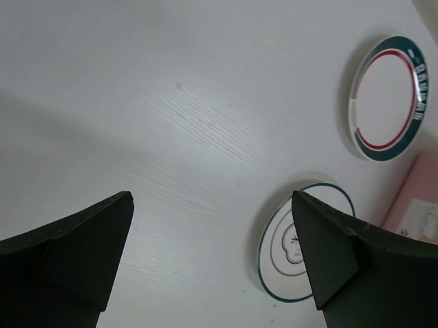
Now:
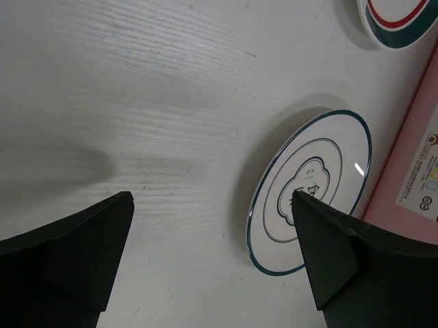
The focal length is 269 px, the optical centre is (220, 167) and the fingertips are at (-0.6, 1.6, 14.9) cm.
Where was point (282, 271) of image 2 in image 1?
[287, 299]
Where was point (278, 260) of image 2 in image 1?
[284, 290]
